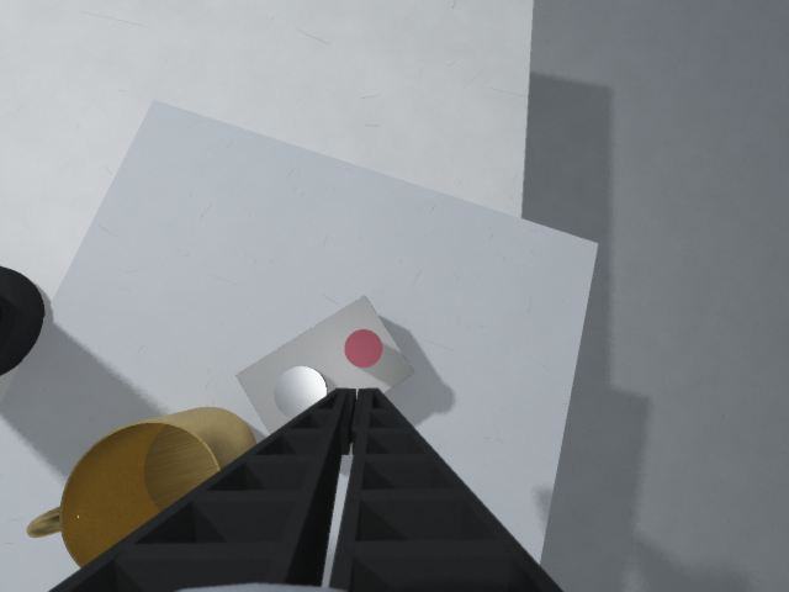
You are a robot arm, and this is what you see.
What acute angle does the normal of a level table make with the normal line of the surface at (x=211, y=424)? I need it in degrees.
90
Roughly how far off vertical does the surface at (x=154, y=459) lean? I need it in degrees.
90
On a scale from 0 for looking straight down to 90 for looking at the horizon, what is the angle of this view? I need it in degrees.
12
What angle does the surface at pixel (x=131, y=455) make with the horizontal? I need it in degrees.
90
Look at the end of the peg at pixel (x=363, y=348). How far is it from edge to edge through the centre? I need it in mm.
23
